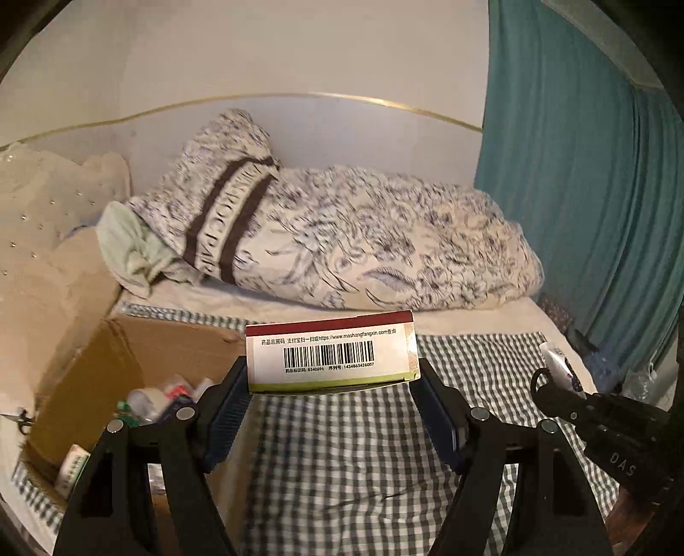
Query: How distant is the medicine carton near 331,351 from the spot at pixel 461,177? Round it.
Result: 135 cm
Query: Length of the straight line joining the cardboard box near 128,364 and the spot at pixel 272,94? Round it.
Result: 124 cm
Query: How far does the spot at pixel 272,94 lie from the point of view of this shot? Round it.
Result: 97 cm
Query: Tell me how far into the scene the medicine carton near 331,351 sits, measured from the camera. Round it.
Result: 10 cm
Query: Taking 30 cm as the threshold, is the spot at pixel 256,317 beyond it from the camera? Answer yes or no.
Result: Yes
